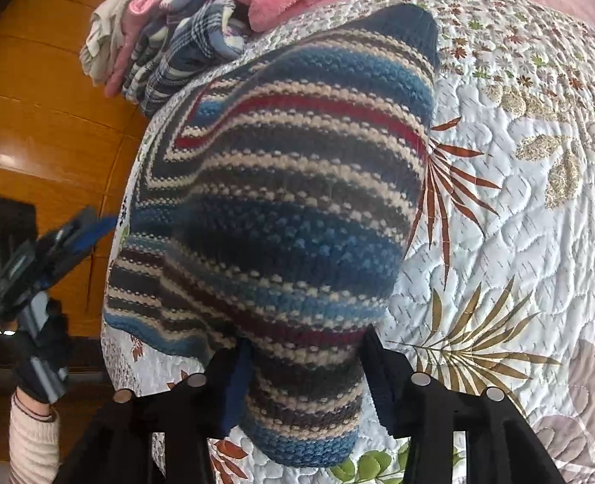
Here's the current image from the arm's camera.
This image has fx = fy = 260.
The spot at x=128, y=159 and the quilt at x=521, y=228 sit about 177 centimetres from each other.
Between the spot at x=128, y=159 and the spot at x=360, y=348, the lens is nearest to the spot at x=360, y=348.
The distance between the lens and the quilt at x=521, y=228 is 10 centimetres.
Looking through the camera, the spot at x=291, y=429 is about 10 centimetres away.
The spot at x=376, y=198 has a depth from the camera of 10 centimetres.
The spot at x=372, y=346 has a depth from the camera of 9 centimetres.
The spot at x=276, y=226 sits 10 centimetres from the camera.
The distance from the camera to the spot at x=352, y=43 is 10 centimetres.
